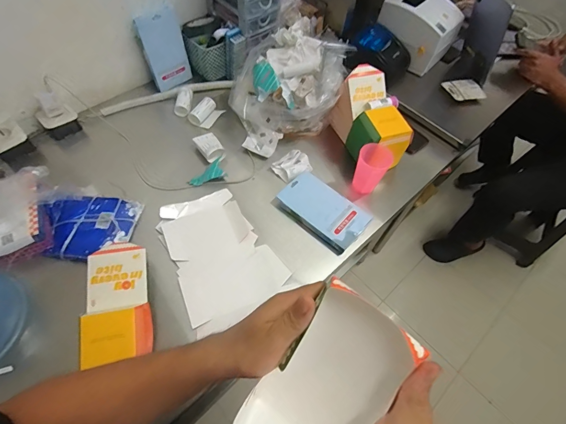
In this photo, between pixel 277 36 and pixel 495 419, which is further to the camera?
pixel 495 419

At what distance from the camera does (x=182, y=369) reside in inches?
12.83

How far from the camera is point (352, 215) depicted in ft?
2.533

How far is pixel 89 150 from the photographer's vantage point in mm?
875

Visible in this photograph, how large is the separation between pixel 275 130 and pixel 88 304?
23.04 inches

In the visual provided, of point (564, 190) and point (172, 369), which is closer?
point (172, 369)

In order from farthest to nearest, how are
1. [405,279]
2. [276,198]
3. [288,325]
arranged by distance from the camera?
[405,279], [276,198], [288,325]

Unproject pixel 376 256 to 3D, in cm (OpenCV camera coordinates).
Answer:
(46.1, 21.8, 162.6)

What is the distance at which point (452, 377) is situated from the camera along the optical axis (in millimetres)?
1378

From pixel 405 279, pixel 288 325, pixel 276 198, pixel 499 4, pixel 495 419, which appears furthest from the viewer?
pixel 405 279

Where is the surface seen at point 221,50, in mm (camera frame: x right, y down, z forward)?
(-181, -475, 972)

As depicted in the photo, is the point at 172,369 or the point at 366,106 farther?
the point at 366,106

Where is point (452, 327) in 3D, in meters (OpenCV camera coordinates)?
(0.752, 0.510, 1.463)

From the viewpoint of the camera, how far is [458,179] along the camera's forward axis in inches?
74.36

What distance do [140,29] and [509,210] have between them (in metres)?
1.545

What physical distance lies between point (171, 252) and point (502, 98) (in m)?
1.055

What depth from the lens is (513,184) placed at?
143.3 cm

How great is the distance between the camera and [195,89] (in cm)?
102.4

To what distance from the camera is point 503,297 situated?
1531 millimetres

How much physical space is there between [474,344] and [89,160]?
161.6 cm

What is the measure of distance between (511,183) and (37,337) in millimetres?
1703

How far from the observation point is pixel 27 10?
2.624 feet

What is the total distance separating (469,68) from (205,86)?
899 millimetres
